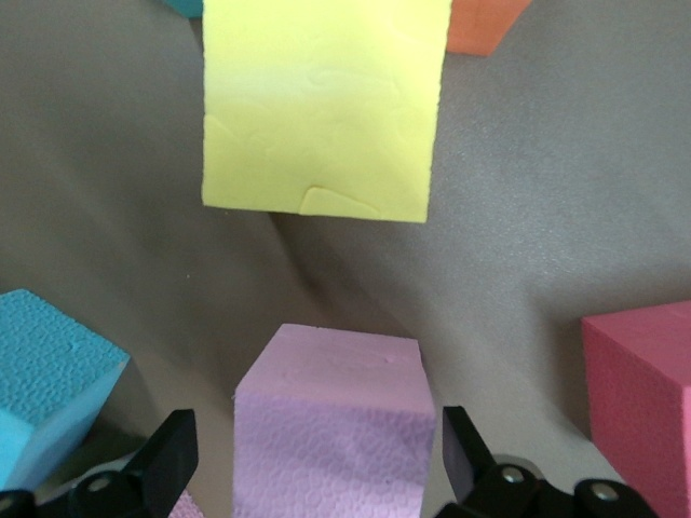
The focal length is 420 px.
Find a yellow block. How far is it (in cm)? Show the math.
Pixel: (322, 86)
Opposite edges: (206, 109), (437, 111)
Apparent size = √((437 - 206)² + (111 - 109)²) = 231 px
Real size ≈ 6.1 cm
Distance = focal length · real size / apparent size = 420 · 6.1 / 231 = 11.1 cm
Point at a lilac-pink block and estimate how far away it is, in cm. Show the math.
Pixel: (335, 407)
Opposite edges: (235, 421), (435, 421)
Apparent size = 435 - 235 = 200 px
Real size ≈ 5.5 cm
Distance = focal length · real size / apparent size = 420 · 5.5 / 200 = 11.6 cm
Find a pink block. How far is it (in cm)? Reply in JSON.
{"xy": [639, 348], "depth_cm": 14.0}
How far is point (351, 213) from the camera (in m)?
0.11
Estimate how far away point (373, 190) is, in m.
0.11
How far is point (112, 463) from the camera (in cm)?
19.4
